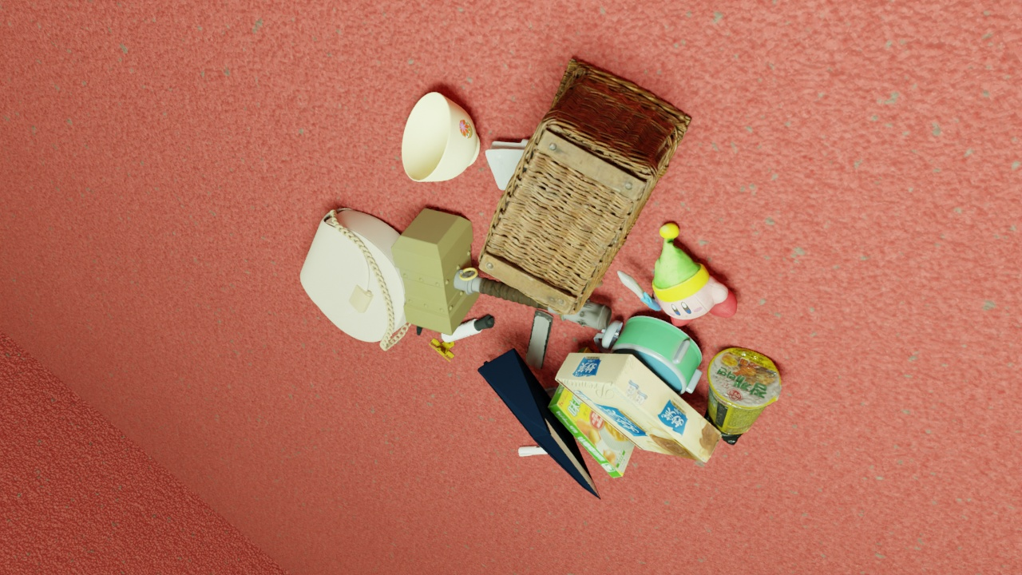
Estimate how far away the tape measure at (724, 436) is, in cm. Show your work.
Endpoints: (704, 416), (737, 440)
True span ≈ 6.3 cm
Span in the image = √((737 - 704)² + (440 - 416)²) = 41 px
Focal length ≈ 730 px
Distance = focal length × true span / span in the image = 730 × 6.3 / 41 = 112.2 cm
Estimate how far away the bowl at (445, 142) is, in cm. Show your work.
Endpoints: (436, 91), (436, 182)
True span ≈ 12.2 cm
Span in the image = 182 - 91 = 91 px
Distance = focal length × true span / span in the image = 730 × 12.2 / 91 = 97.9 cm
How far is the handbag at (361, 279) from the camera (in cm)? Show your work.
Endpoints: (355, 210), (355, 338)
True span ≈ 21.9 cm
Span in the image = 338 - 210 = 128 px
Distance = focal length × true span / span in the image = 730 × 21.9 / 128 = 124.9 cm
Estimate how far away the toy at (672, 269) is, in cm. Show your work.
Endpoints: (659, 231), (736, 310)
True span ≈ 14.7 cm
Span in the image = √((736 - 659)² + (310 - 231)²) = 110 px
Distance = focal length × true span / span in the image = 730 × 14.7 / 110 = 97.6 cm
